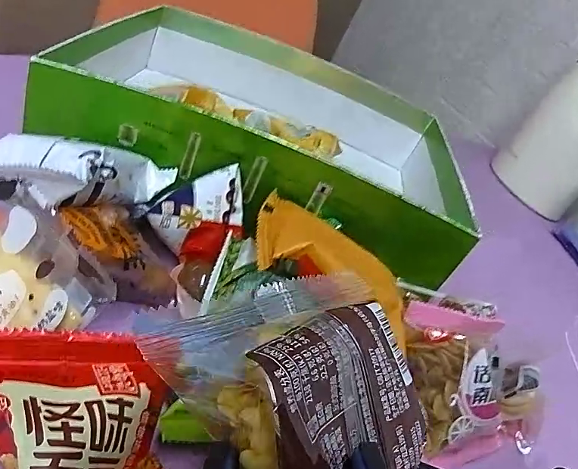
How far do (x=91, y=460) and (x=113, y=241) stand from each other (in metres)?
0.088

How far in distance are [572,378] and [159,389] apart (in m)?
0.326

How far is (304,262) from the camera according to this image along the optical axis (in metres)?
0.190

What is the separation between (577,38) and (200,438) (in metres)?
0.774

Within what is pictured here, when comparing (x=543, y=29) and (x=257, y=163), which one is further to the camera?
(x=543, y=29)

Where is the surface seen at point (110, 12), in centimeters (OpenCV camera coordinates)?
(-25.2, -33.4, 58.7)

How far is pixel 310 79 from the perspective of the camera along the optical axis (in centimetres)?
41.6

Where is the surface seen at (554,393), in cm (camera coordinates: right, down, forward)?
(19.7, 10.8, 28.9)

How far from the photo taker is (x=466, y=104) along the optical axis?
2.622ft

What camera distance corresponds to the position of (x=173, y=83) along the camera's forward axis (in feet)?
1.377

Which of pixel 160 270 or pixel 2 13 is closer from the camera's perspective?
pixel 160 270

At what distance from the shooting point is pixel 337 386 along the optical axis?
0.385 ft

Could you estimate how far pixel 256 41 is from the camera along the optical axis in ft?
1.317

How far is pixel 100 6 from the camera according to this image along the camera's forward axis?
588mm

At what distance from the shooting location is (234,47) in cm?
40.7

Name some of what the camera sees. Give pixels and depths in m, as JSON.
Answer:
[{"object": "white thermos", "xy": [574, 138], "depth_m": 0.513}, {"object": "red bag", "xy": [75, 448], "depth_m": 0.108}, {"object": "brown snack packet", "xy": [347, 396], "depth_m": 0.118}, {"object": "open green box", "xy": [249, 161], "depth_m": 0.245}]

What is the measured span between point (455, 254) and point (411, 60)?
792 mm

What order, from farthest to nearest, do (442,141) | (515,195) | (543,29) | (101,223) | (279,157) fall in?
(543,29) → (515,195) → (442,141) → (279,157) → (101,223)
